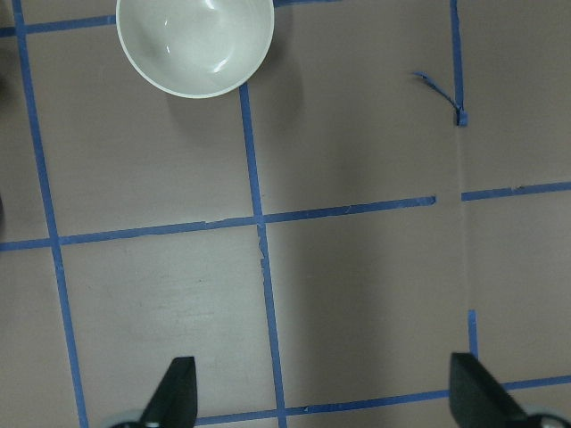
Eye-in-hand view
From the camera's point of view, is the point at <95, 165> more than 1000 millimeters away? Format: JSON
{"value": false}
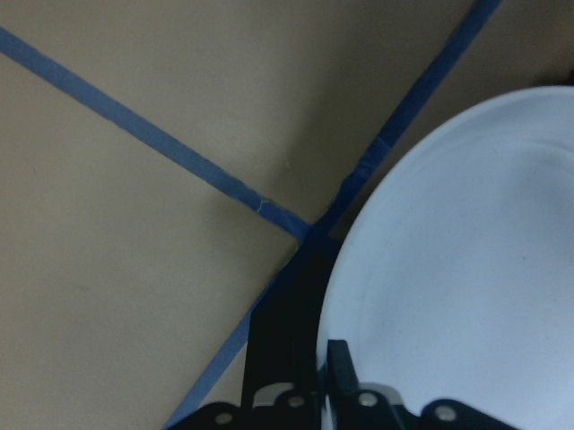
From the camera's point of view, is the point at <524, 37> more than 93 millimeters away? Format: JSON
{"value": true}
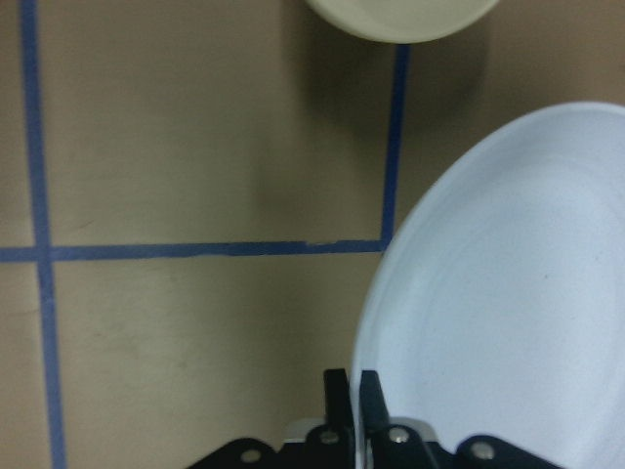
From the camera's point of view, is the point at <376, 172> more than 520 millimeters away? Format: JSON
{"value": false}
